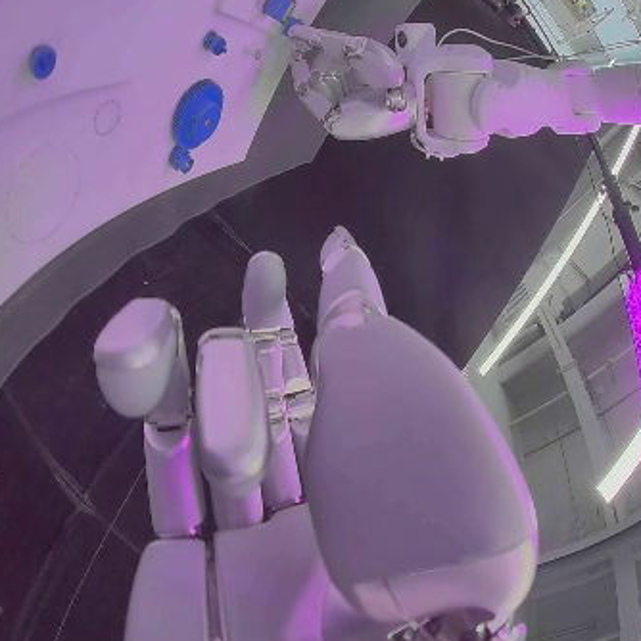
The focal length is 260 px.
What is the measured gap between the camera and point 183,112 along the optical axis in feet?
0.637

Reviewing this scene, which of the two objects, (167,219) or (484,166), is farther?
(484,166)

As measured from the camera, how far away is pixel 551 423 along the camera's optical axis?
1.949 meters

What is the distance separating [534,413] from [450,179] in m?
2.446

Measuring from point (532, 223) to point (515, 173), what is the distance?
0.789 ft

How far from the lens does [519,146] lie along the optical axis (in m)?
0.909

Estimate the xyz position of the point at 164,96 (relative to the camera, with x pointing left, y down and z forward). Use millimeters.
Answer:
(137, -154, 172)

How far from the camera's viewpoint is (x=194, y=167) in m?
0.287

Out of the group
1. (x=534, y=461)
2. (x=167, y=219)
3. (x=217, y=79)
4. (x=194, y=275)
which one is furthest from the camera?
(x=534, y=461)

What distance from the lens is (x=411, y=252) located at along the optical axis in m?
1.109

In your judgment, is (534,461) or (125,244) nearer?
(125,244)

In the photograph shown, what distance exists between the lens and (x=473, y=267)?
43.80 inches

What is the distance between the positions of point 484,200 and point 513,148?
27.0 cm

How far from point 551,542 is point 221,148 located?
2.877 metres

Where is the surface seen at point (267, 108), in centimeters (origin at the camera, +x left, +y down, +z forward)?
(8.4, -25.6, 34.3)

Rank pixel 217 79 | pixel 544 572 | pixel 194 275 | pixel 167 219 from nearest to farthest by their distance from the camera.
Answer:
pixel 217 79 < pixel 167 219 < pixel 194 275 < pixel 544 572

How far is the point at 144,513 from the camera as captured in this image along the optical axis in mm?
527

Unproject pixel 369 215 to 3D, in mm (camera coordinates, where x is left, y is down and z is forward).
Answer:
(-203, -360, 1060)

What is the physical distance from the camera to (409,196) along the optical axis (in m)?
1.031

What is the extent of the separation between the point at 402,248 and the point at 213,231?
0.773 m

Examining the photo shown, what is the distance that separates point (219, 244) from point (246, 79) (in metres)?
0.596

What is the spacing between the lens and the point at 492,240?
106.7cm
